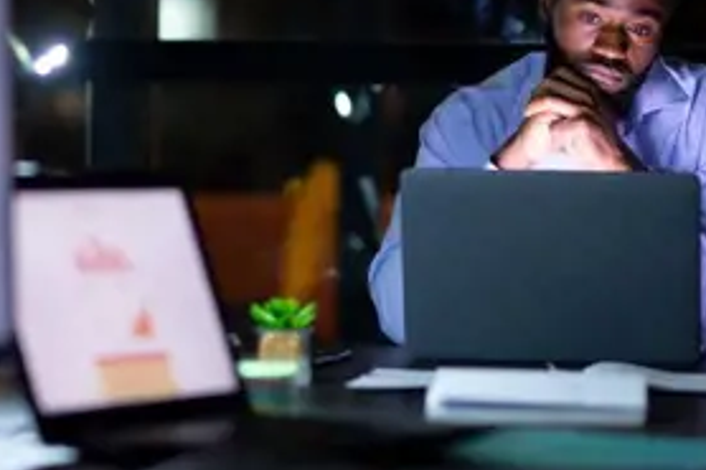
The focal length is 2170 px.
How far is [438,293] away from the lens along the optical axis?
2554 mm

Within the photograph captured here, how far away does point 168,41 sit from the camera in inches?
181

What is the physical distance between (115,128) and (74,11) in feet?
0.88

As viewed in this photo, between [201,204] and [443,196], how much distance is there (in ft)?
0.90

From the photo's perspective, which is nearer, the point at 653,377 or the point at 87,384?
the point at 87,384

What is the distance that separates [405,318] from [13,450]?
2.47 ft

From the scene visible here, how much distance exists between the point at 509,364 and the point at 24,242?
732 mm

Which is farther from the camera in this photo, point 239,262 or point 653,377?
point 239,262

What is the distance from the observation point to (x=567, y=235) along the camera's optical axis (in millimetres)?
2480

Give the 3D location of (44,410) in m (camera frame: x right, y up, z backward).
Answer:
(-0.28, -0.16, -1.98)

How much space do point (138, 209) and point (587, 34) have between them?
1482 millimetres

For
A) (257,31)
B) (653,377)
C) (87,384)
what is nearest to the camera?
(87,384)

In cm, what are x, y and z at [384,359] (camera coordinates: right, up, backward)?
(4, -16, -282)

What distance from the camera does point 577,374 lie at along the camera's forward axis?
2312 mm

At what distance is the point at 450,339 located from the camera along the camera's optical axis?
101 inches

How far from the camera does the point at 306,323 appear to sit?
8.96ft

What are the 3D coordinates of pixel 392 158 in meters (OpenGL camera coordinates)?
(0.09, 0.17, -4.74)

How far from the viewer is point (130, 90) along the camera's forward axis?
15.2 ft

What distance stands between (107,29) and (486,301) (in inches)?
89.5

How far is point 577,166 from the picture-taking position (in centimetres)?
322

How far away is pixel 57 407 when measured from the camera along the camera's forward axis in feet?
6.56

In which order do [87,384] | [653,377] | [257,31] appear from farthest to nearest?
[257,31] → [653,377] → [87,384]

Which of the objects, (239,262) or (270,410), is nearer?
(270,410)
